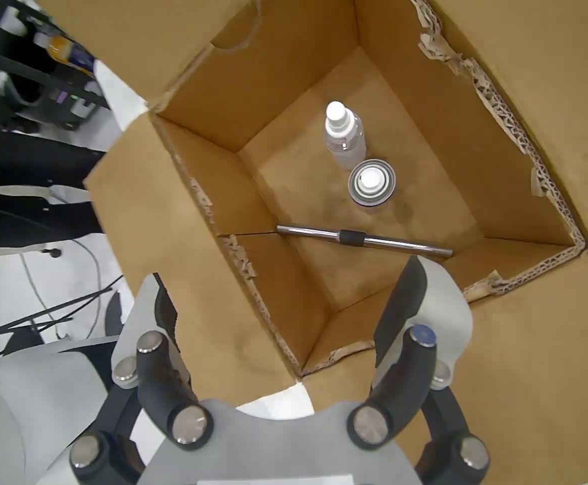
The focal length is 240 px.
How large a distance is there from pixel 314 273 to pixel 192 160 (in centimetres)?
21.5

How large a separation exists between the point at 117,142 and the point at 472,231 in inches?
16.04

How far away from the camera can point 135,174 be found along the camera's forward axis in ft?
0.779

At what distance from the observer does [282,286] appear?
27.4cm

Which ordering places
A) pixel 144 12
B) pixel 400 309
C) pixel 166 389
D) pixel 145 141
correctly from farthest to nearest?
pixel 145 141 > pixel 144 12 > pixel 400 309 > pixel 166 389

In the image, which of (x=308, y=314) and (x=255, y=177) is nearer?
(x=308, y=314)

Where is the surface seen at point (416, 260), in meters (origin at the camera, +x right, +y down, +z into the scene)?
(0.048, 0.008, 0.095)

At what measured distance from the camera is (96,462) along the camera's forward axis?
0.183 ft

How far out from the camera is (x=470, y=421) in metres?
0.141

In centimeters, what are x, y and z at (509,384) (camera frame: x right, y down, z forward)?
(13.1, 8.6, 13.7)

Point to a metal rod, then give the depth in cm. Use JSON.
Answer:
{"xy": [363, 241], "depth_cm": 31.6}

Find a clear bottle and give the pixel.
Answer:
[345, 133]

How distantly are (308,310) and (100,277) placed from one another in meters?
1.556

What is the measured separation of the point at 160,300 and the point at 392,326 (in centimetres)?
9.2

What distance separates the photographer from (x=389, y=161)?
0.308 meters

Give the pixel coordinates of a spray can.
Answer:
[372,181]

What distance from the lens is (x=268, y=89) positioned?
29.7cm

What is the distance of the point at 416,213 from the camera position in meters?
0.302

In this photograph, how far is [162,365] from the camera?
7.3 centimetres

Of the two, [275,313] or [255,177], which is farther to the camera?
[255,177]
